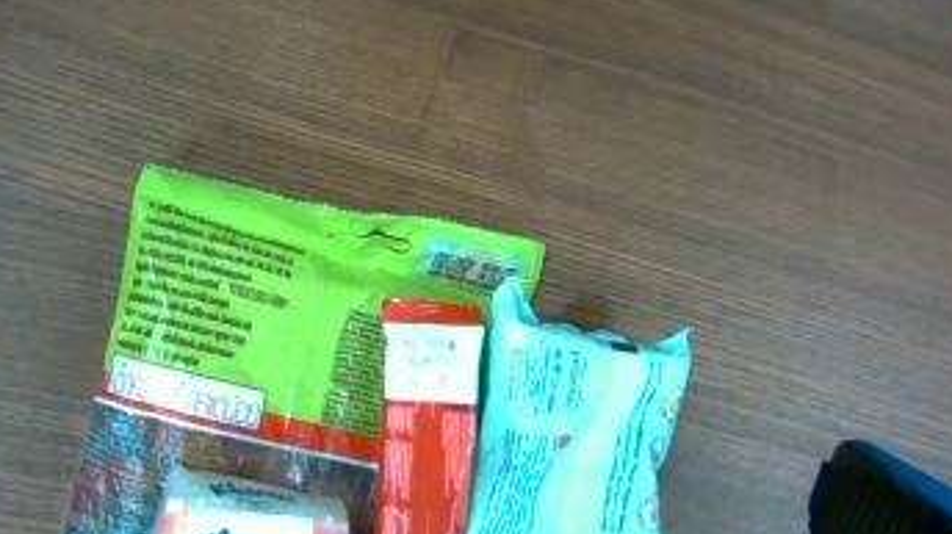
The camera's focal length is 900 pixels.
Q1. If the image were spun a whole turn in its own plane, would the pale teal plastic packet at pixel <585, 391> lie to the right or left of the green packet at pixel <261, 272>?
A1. right

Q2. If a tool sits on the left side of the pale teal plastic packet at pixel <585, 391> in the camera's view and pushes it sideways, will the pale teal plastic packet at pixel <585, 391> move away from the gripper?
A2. yes

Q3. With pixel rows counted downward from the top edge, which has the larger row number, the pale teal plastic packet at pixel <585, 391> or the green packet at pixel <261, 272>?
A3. the pale teal plastic packet

